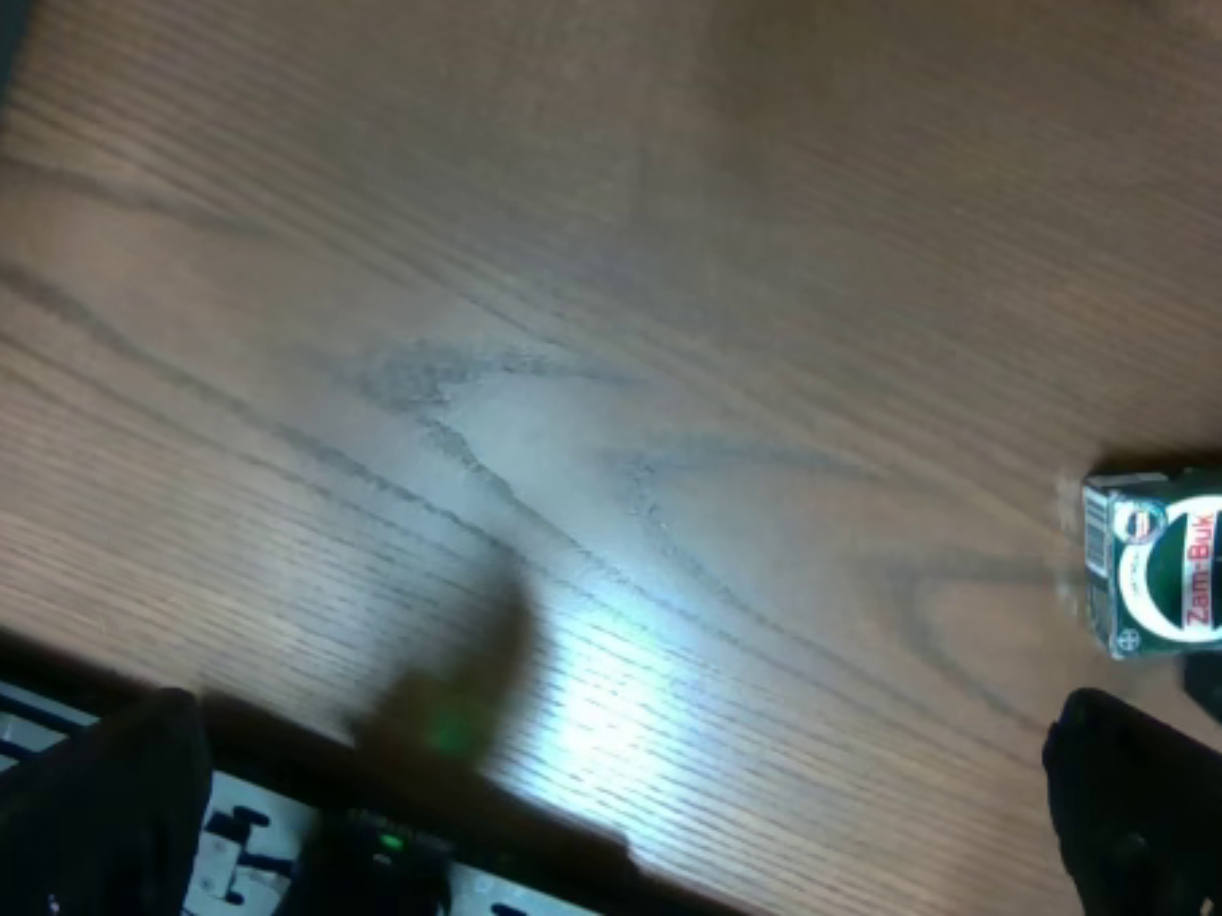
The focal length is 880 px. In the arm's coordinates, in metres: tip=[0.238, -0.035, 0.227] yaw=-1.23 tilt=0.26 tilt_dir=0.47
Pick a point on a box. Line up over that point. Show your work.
Box: pixel (1188, 530)
Where the gripper would land: (636, 400)
Offset right in the image ≈ 0.196 m
Offset up in the image ≈ -0.039 m
Image right, in the arm's axes = (cos(yaw), sin(yaw)) = (cos(-1.23), sin(-1.23)) = (0.334, -0.942)
Image up, in the arm's axes = (-sin(yaw), cos(yaw)) = (0.942, 0.334)
Move = offset right × image right + offset up × image up = 0.196 × (0.334, -0.942) + (-0.039) × (0.942, 0.334) = (0.029, -0.198) m
Target = tip + move = (0.238, -0.035) + (0.029, -0.198) = (0.267, -0.233) m
Length of the move = √(0.029² + (-0.198)²) = 0.200 m
Lined up to begin with (within 0.02 m)? 0.200 ≥ 0.02, so no
